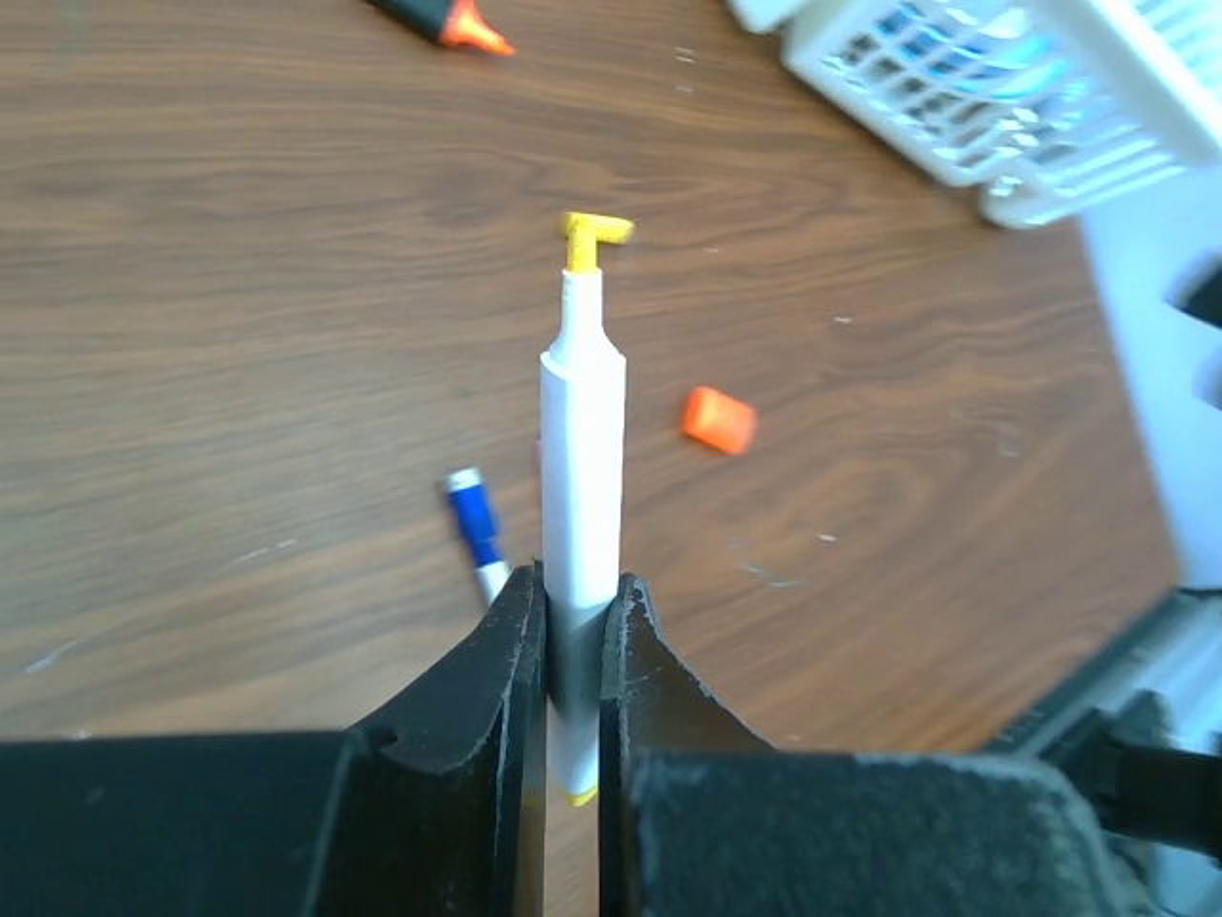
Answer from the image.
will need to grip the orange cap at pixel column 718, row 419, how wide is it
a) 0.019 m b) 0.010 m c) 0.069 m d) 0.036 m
d) 0.036 m
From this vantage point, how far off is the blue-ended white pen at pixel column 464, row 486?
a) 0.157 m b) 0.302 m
b) 0.302 m
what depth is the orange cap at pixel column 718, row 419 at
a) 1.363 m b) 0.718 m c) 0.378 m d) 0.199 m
c) 0.378 m
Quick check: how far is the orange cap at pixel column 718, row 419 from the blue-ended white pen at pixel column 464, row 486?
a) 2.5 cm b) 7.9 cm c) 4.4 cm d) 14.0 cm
d) 14.0 cm
